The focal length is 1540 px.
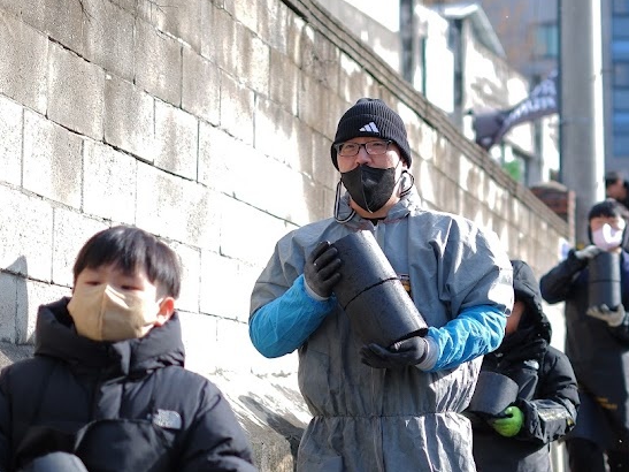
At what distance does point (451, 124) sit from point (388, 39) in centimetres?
1593

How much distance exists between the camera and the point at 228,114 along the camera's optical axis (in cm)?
641

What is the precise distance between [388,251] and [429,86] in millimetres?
22951

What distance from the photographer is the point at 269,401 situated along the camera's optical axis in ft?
21.0

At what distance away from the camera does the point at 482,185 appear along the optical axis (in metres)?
11.5

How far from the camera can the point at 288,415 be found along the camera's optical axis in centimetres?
636

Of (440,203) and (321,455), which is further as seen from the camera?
(440,203)

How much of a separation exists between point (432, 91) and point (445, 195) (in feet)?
57.2

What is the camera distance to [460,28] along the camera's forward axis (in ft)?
102

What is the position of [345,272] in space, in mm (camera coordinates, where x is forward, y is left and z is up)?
(4166, -84, -98)

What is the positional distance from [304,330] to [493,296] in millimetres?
565

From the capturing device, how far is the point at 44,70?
485 cm

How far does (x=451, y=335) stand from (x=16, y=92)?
151 centimetres

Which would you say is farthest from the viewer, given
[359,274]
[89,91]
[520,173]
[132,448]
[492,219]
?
[520,173]

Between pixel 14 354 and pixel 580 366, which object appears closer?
pixel 14 354

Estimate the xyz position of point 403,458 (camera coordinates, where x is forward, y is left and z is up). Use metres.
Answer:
(4.17, -0.24, -0.61)

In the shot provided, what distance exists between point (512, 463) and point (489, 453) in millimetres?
99

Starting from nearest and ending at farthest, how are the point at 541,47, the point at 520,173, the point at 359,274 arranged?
the point at 359,274 → the point at 520,173 → the point at 541,47

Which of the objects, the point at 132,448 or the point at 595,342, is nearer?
the point at 132,448

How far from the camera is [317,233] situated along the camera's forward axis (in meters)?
4.58

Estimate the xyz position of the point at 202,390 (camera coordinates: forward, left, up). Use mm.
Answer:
(3469, 250, -347)

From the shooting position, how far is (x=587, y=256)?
8.83 metres

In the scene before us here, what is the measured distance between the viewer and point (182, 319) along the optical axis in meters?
5.93
